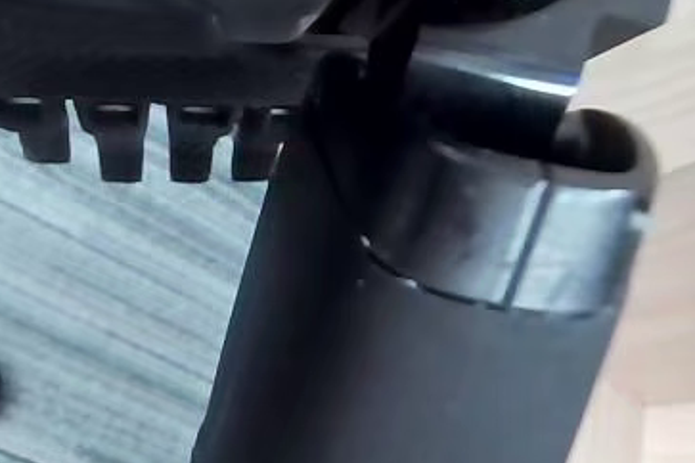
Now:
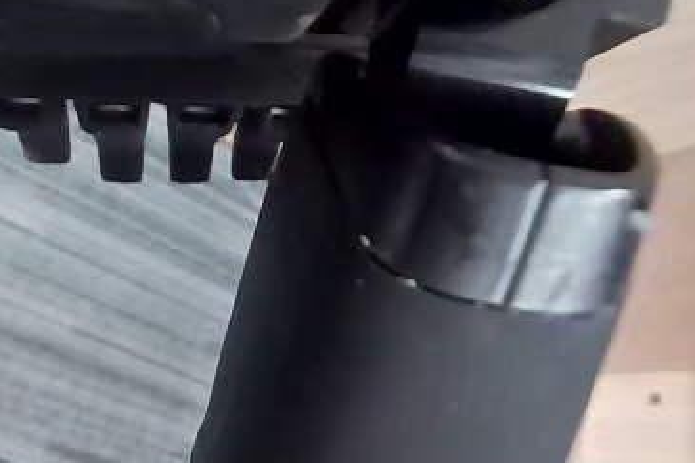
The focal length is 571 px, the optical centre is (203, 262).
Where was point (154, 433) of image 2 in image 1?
[185, 443]
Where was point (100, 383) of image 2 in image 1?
[133, 389]
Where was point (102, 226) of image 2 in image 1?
[139, 231]
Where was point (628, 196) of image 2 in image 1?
on the gripper
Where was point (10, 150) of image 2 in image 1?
hidden
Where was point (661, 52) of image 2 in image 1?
out of view
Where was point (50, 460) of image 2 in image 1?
out of view
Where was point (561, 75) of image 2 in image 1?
on the gripper
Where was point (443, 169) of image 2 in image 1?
on the gripper
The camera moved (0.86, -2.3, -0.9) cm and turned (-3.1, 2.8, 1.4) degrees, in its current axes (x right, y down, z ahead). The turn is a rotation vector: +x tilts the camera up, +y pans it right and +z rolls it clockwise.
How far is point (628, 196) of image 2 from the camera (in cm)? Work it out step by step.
Same point in image 1: it moves with the camera, so can't triangulate
Depth by eye: about 4.0 cm
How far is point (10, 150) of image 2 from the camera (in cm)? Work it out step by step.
Same point in image 1: hidden, so can't triangulate
Depth by eye: about 51.5 cm
